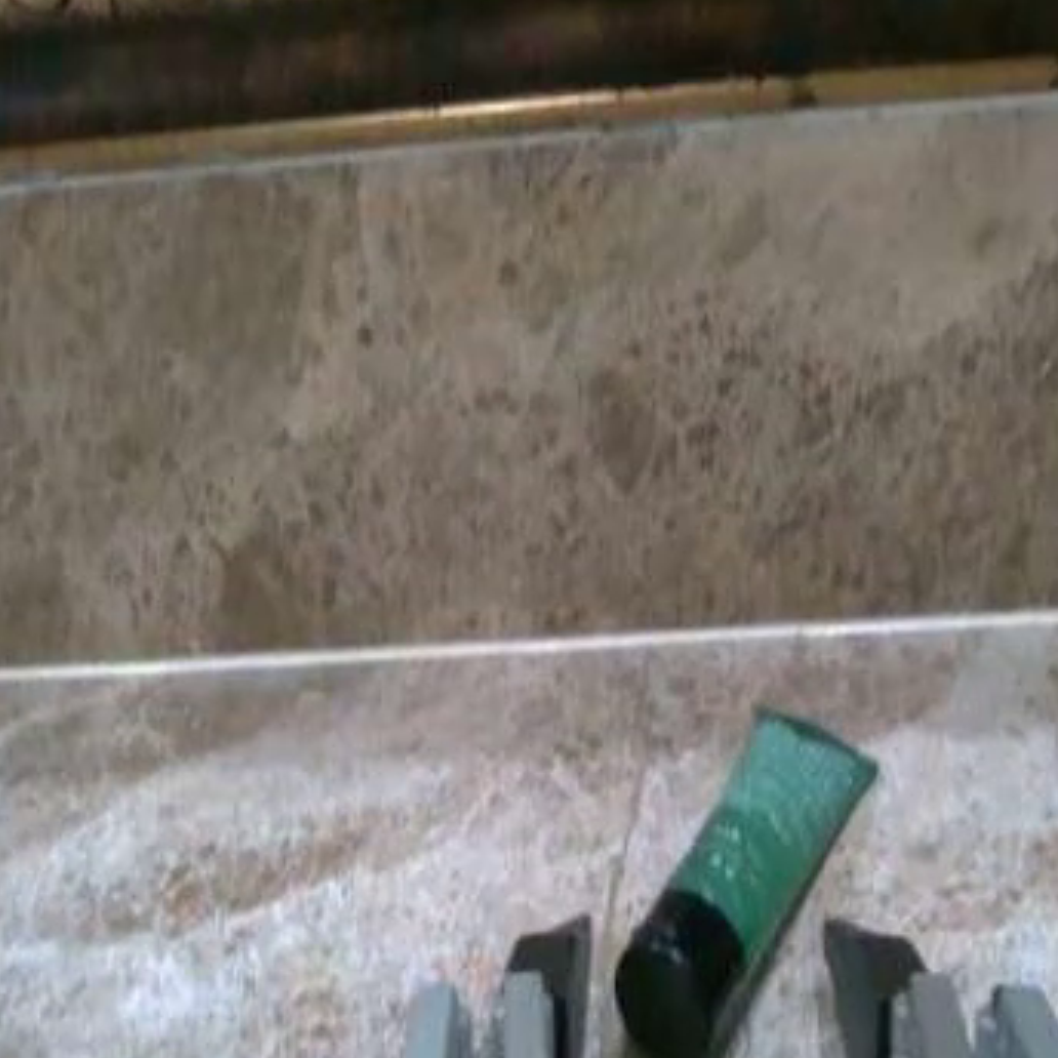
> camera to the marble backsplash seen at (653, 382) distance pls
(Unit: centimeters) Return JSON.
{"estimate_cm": 30.0}
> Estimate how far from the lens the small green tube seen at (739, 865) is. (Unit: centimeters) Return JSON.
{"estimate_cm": 22.7}
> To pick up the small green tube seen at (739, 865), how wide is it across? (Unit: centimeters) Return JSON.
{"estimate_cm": 2.9}
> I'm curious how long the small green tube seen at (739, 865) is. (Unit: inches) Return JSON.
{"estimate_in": 3.6}
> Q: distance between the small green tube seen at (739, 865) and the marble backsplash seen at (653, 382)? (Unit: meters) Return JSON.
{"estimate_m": 0.122}
